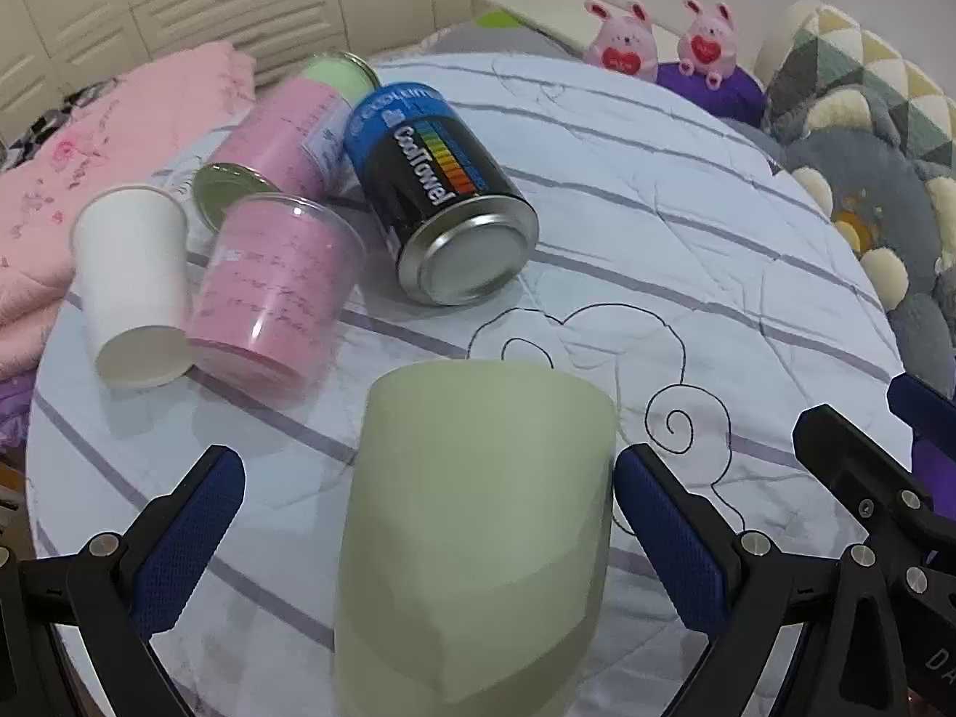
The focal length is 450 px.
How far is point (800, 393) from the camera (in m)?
0.156
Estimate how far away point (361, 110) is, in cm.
21.8
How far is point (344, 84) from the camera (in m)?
0.240
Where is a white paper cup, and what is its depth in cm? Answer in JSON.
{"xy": [131, 230], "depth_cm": 17.9}
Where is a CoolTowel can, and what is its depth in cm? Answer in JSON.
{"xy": [462, 230], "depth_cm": 16.5}
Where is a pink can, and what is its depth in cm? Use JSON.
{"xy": [284, 266], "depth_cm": 16.5}
